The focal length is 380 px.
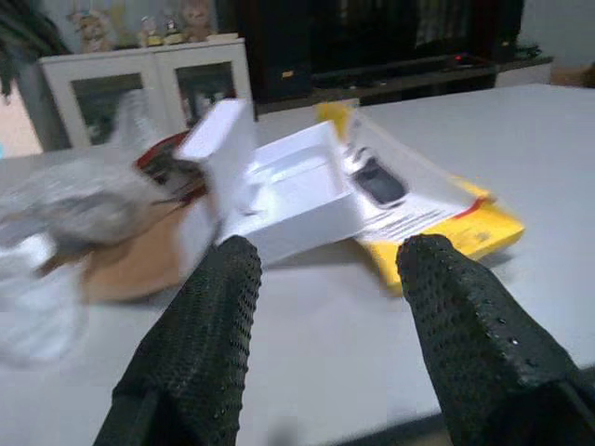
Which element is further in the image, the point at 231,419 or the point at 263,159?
the point at 263,159

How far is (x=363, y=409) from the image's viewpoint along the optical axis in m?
0.177

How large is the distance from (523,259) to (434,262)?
228mm

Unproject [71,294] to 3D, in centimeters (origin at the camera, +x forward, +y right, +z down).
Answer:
(24.8, -15.2, 4.9)

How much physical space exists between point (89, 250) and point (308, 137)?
22.0 centimetres

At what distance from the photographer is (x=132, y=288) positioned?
259 mm

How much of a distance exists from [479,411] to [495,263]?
234mm

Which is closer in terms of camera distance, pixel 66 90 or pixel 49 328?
pixel 49 328

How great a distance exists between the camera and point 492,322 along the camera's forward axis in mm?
63

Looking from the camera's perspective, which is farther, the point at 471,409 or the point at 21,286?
the point at 21,286

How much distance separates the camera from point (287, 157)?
0.377m

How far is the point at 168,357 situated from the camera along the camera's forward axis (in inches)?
2.34

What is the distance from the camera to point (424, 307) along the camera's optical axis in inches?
3.46

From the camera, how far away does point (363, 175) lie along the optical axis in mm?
365

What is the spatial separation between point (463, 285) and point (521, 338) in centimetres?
1.4

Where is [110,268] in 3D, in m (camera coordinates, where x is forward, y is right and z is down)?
(0.275, -0.139, 0.035)

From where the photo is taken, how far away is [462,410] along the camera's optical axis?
6.7cm

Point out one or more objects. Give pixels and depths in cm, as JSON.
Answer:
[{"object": "white box", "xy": [287, 190], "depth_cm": 33.3}]
